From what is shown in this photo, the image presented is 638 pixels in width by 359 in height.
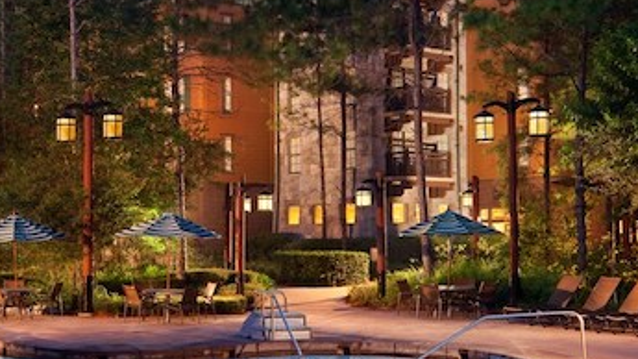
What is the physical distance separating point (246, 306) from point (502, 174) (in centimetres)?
971

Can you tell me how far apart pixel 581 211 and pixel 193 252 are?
45.8 feet

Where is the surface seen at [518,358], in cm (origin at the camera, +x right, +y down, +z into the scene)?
(262, 237, 1428)

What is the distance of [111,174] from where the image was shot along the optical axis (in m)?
23.2

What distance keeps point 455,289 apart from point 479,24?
603cm

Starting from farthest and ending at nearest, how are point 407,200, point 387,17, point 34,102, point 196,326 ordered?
1. point 407,200
2. point 387,17
3. point 34,102
4. point 196,326

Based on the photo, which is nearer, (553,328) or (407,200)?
(553,328)

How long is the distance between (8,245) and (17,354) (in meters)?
9.99

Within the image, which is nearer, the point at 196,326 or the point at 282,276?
the point at 196,326

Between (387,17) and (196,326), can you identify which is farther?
(387,17)

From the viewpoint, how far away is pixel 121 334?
56.1 feet

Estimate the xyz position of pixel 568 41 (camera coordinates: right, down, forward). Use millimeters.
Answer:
(5522, -3098, 23890)

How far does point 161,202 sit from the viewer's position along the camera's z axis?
26.0 meters

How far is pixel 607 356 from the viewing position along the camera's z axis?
1460cm

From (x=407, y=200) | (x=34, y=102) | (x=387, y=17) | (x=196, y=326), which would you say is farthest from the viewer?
(x=407, y=200)

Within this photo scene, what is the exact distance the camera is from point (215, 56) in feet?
98.0

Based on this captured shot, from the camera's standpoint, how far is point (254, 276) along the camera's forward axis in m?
25.3

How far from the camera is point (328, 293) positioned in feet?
93.7

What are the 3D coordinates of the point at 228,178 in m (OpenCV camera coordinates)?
(-3.42, -0.03, 38.56)

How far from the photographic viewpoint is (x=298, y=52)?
31264 millimetres

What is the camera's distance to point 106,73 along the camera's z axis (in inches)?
1001

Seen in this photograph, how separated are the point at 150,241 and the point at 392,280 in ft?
21.5

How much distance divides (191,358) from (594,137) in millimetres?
9463
